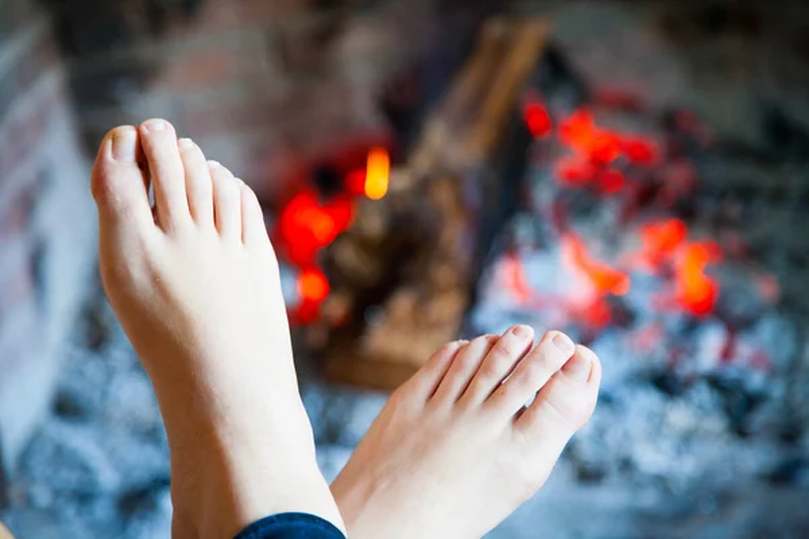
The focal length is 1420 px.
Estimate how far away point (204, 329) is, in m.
0.900
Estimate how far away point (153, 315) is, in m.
0.898
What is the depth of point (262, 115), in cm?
136.0
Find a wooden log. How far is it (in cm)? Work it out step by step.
Position in the image: (429, 221)
Edges: (351, 383), (531, 19)
Apparent span = √((531 - 351)² + (383 - 19)²) = 406 px
Physical span ≈ 34.0 cm
Depth = focal length · physical span / apparent span = 1420 · 34.0 / 406 = 118.9 cm
